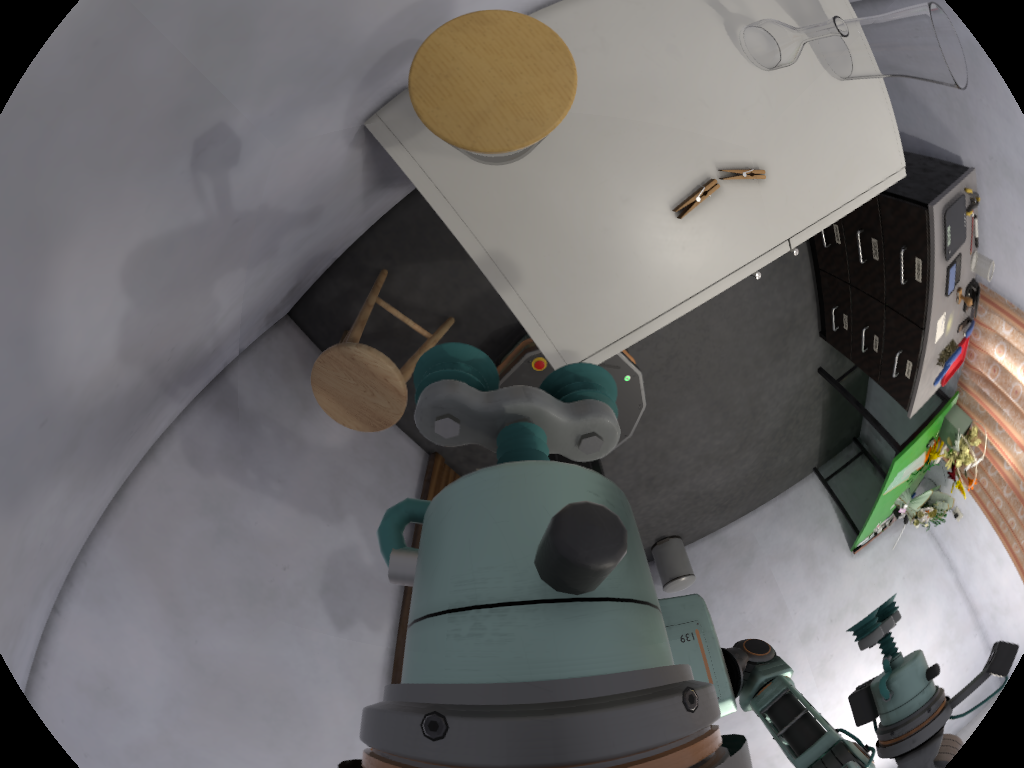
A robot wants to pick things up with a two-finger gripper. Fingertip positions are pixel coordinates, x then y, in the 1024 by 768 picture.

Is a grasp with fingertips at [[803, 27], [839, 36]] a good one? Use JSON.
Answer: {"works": true}

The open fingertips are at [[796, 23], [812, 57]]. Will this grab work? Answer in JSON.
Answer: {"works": false, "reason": "misses"}

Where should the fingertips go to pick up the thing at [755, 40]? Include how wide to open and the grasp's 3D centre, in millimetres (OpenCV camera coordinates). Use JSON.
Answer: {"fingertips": [[808, 15], [825, 48]], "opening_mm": 39, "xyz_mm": [305, -352, 111]}

